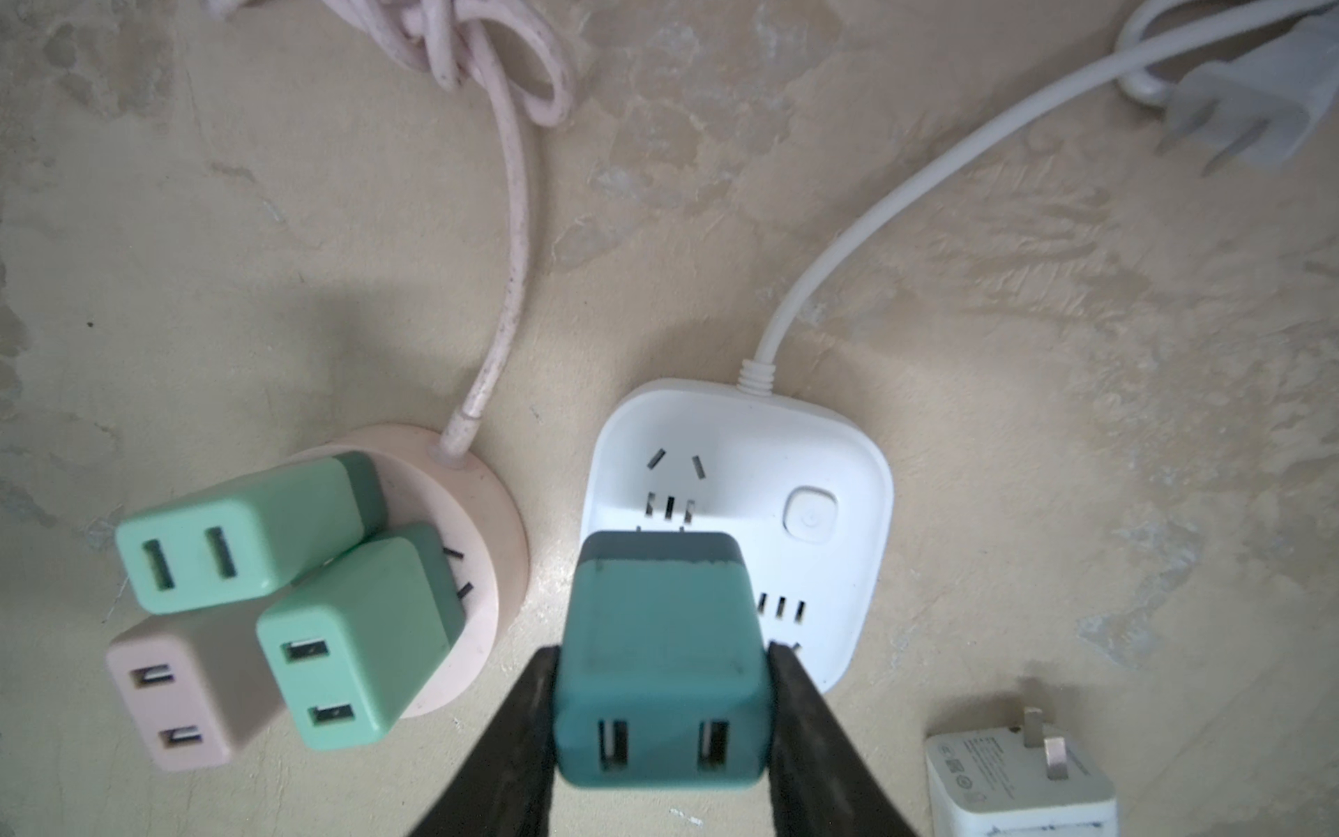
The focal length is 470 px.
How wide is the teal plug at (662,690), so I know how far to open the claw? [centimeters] 3.8 cm.
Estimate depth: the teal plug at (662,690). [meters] 0.082 m.
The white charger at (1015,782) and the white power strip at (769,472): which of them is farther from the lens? The white charger.
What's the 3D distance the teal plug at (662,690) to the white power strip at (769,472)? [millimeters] 78 mm.
